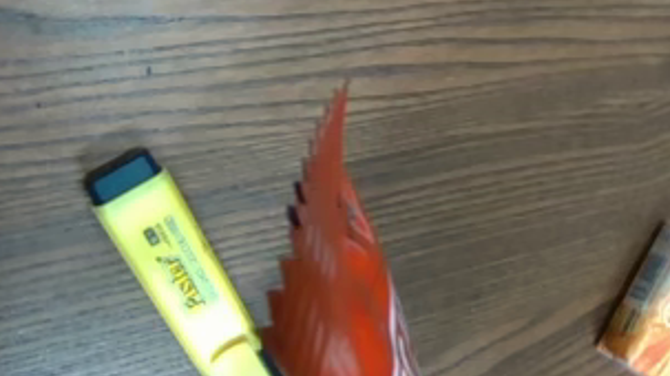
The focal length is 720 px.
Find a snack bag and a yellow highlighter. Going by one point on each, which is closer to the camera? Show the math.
Snack bag: at (339, 339), depth ≈ 6.2 cm
Yellow highlighter: at (142, 211), depth ≈ 22.7 cm
Comparison: 6.2 < 22.7
Answer: snack bag
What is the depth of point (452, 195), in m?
0.300
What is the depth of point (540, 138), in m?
0.315
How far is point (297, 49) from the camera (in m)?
0.253
